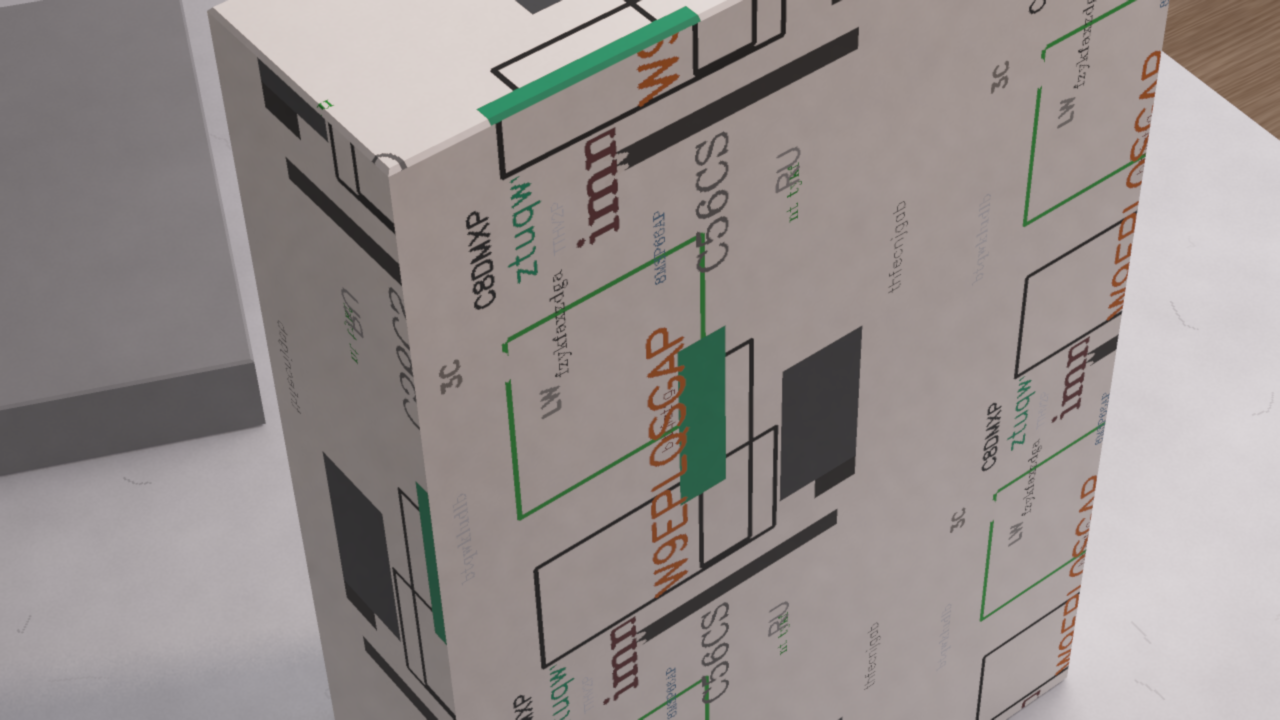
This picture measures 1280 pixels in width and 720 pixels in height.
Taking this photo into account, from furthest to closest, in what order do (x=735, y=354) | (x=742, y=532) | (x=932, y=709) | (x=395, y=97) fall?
1. (x=932, y=709)
2. (x=742, y=532)
3. (x=735, y=354)
4. (x=395, y=97)

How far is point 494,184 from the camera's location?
39.0 cm

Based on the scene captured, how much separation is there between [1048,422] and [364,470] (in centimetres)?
17.0

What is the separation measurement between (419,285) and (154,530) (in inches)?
11.78

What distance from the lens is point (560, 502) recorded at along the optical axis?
0.449 metres

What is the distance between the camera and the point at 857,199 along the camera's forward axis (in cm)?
45.4

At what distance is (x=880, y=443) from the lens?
50.7cm

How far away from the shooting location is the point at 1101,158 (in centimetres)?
49.9

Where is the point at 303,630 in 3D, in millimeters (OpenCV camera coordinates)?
(-85, 69, 646)

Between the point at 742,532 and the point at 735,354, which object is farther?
the point at 742,532

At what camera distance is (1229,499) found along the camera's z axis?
26.35 inches

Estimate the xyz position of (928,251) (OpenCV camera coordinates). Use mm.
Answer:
(54, -20, 479)

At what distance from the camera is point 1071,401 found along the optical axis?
548mm

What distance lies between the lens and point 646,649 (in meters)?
0.496

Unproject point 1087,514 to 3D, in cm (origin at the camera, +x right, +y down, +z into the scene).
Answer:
(10.3, 3.5, 58.4)

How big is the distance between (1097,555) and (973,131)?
0.220 metres

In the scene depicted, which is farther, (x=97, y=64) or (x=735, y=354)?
(x=97, y=64)

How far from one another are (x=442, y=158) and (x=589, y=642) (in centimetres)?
13.3

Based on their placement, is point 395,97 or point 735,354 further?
point 735,354

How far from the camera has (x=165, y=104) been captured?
2.483 ft

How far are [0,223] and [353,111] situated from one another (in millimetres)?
363

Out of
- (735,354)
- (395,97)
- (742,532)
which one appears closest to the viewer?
(395,97)

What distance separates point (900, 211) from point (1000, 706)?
0.621ft
